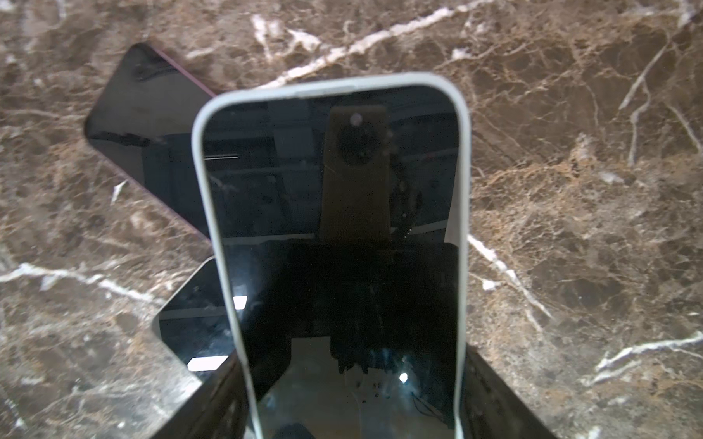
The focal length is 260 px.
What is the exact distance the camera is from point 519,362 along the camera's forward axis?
176 millimetres

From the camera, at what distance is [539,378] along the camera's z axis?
0.582ft

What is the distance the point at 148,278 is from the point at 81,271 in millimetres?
46

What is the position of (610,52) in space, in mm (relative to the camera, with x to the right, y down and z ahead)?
(160, -97, 157)

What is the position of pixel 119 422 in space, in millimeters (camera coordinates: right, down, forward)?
(-164, 134, 188)

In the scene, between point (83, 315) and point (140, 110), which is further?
point (83, 315)

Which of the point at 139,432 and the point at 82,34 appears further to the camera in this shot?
the point at 139,432

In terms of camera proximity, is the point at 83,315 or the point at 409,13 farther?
the point at 83,315

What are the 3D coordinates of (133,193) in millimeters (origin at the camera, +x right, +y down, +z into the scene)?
(-143, -16, 172)

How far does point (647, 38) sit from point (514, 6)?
8.4 centimetres

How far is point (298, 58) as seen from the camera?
16.1cm

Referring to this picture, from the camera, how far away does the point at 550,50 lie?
0.516ft

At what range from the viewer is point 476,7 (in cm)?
15.6

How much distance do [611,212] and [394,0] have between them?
0.187 metres

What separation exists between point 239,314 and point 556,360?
0.679 feet

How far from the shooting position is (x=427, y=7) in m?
0.157

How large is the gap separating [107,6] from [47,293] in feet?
0.594

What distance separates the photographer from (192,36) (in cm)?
16.1

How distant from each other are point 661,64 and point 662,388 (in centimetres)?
20.0

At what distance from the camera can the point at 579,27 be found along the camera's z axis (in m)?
0.156

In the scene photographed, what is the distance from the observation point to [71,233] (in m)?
0.176
